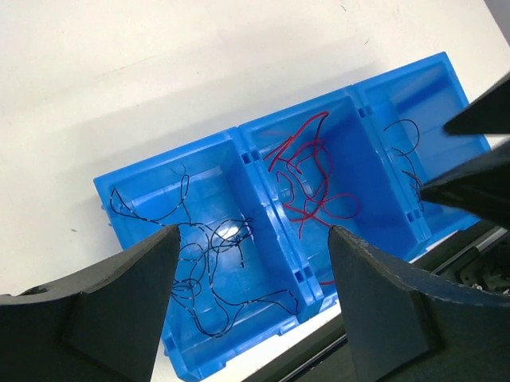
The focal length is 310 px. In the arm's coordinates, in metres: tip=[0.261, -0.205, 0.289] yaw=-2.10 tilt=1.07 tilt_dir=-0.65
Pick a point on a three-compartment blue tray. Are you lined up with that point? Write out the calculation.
Three-compartment blue tray: at (253, 276)
Going straight down, the gripper lands at: (210, 242)
Offset right in the image: about 0.058 m
Offset up in the image: about -0.045 m
Image right, in the arm's axes = (cos(yaw), sin(yaw)) = (cos(-2.10), sin(-2.10)) = (-0.505, -0.863)
Image up, in the arm's axes = (-sin(yaw), cos(yaw)) = (0.863, -0.505)
Move = offset right * image right + offset up * image up = 0.058 * (-0.505, -0.863) + (-0.045) * (0.863, -0.505) = (-0.068, -0.027) m
New position = tip + move = (0.261, -0.205) + (-0.068, -0.027) = (0.193, -0.232) m
Length of the move = sqrt((-0.068)^2 + (-0.027)^2) = 0.073 m
Lined up (within 0.02 m)? 0.073 >= 0.02, so no
